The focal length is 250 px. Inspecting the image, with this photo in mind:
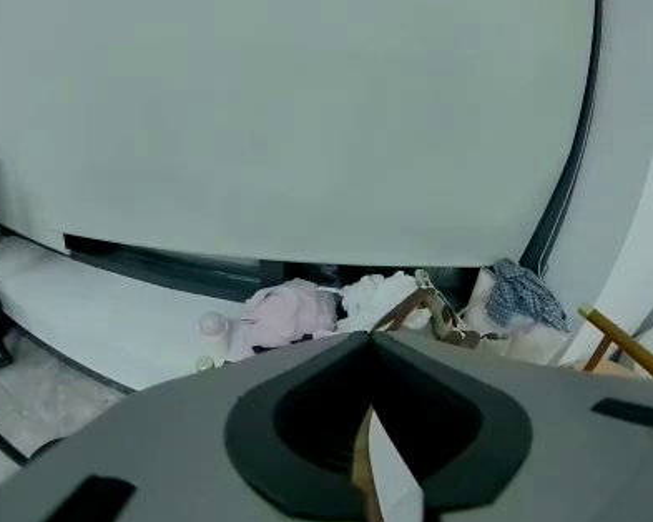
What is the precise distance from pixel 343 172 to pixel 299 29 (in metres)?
0.341

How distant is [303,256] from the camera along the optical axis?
2.302 ft

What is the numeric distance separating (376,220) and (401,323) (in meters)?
0.272

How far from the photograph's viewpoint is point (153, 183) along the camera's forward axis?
1.885 ft

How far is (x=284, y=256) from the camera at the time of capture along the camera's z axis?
0.699m

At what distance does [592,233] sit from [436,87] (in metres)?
0.628

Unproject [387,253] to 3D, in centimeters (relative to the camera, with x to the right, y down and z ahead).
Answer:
(17.6, -1.9, 70.5)

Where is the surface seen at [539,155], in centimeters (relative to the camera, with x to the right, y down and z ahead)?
(62.7, -29.3, 53.1)

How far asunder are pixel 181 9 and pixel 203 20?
0.229ft

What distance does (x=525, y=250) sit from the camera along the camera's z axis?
0.740m

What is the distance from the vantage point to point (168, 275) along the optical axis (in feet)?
2.827

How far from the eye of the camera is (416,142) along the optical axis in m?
0.526

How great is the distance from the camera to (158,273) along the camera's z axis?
0.857 metres

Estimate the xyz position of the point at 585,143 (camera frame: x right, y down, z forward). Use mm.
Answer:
(784, -325, 458)

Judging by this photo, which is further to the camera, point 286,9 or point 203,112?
point 203,112

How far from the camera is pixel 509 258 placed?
74.9cm

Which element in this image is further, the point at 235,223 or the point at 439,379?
the point at 235,223

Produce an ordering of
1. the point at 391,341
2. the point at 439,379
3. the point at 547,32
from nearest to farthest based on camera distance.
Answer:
the point at 439,379, the point at 391,341, the point at 547,32

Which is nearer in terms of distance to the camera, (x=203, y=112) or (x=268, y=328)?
(x=203, y=112)

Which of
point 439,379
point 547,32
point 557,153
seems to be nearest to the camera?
point 439,379

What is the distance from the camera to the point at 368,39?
39.9cm

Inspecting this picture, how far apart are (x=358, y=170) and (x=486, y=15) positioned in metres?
0.517

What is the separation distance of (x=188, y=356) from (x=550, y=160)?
1.207 metres
